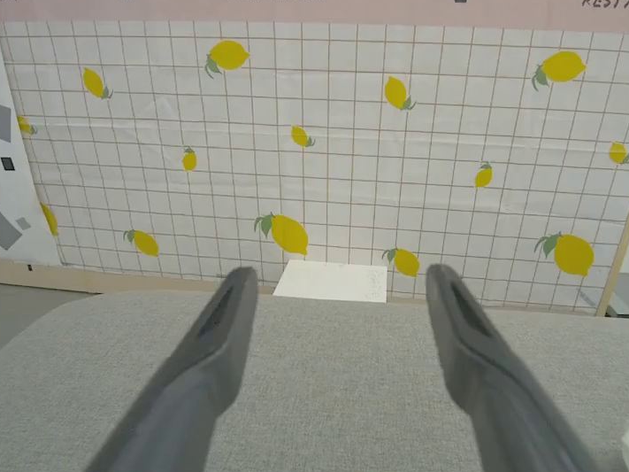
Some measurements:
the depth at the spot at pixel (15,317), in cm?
103.8 centimeters

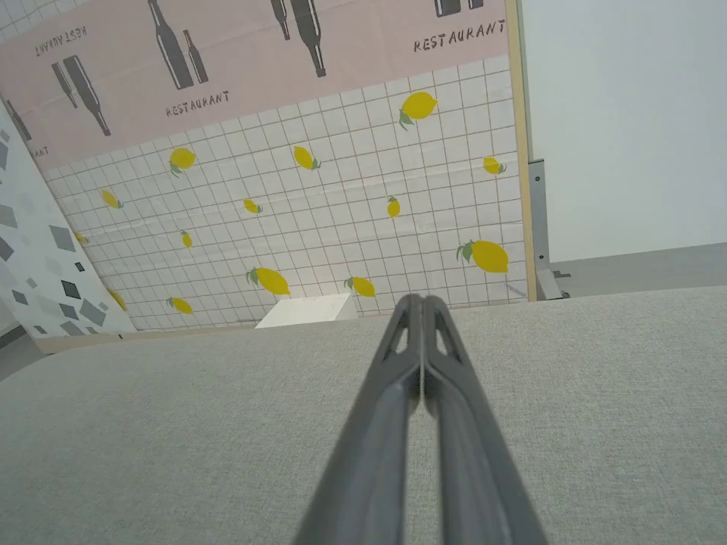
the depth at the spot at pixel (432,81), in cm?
72.6 centimeters

